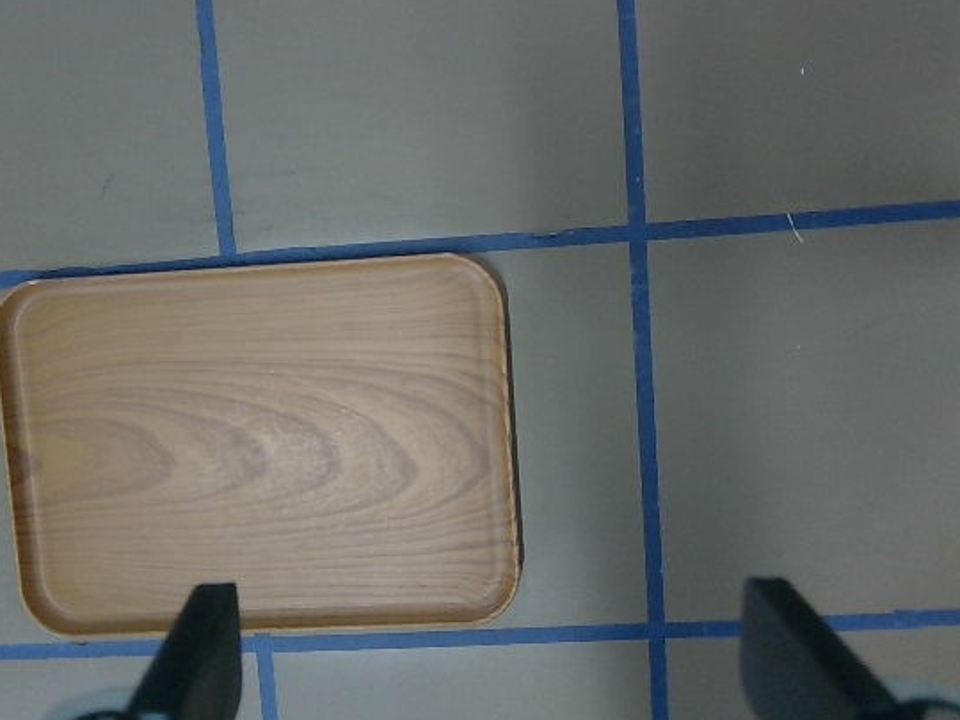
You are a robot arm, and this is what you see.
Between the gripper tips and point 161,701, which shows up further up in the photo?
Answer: The gripper tips.
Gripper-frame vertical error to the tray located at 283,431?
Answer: Down 5.8 cm.
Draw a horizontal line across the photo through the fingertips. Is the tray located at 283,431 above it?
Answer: Yes.
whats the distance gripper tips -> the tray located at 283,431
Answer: 35.9 cm.
